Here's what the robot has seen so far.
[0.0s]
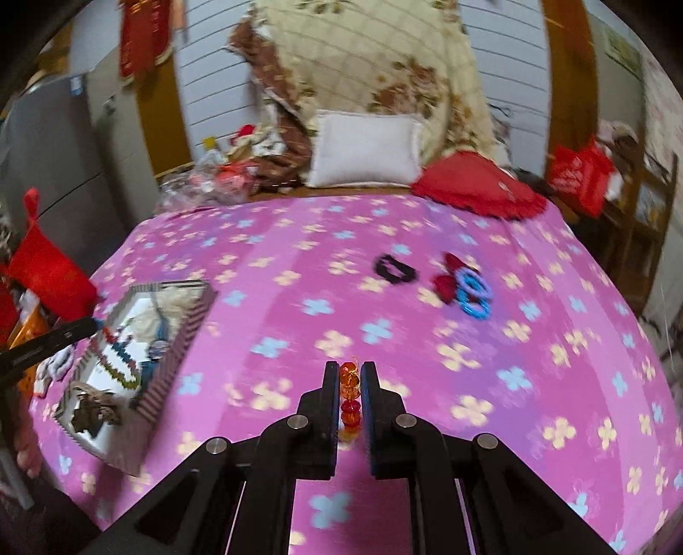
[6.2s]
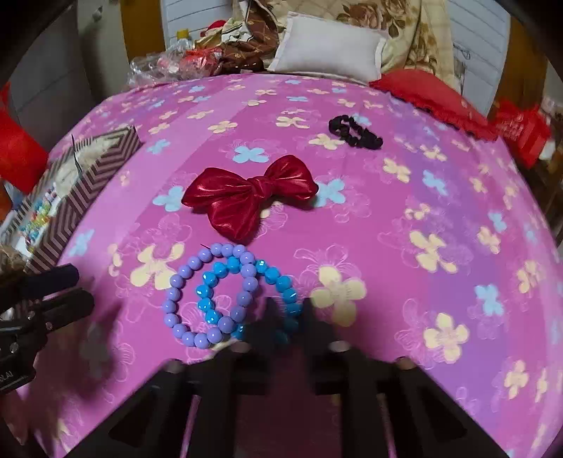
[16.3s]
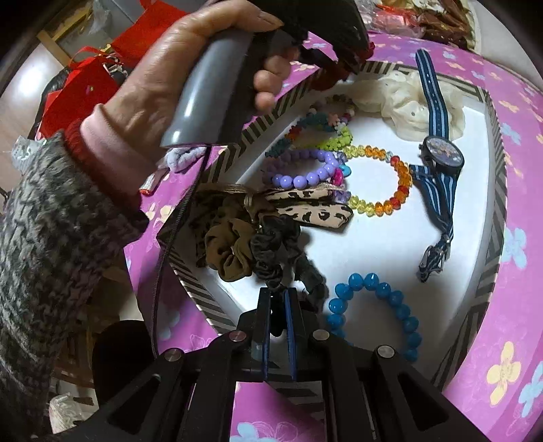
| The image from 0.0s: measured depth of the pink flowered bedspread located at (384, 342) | 12.8 inches. |
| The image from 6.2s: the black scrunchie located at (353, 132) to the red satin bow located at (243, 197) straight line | 7.7 inches. |
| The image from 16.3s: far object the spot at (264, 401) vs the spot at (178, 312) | The spot at (178, 312). |
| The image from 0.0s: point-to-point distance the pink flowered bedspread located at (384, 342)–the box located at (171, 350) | 11.3 inches. |
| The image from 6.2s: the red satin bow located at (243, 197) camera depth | 6.2 inches. |
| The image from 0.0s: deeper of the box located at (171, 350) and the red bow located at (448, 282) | The red bow. |
